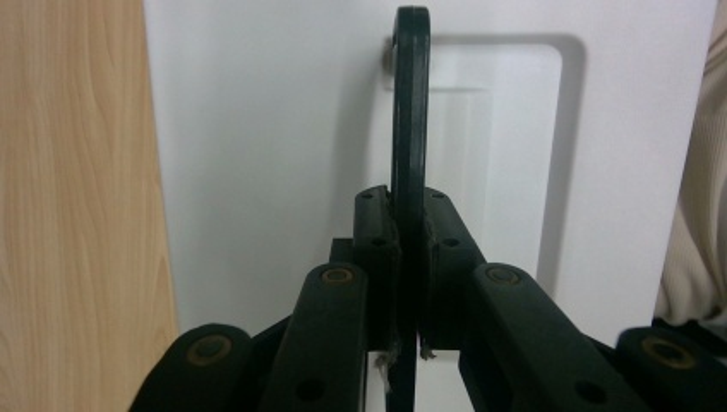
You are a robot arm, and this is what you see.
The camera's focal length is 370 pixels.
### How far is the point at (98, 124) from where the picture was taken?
33.5 centimetres

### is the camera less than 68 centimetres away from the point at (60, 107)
Yes

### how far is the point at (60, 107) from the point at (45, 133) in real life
3.0 centimetres

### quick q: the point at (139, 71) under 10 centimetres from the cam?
No

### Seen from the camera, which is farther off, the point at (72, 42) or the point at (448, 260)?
The point at (72, 42)

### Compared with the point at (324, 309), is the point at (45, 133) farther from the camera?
Yes

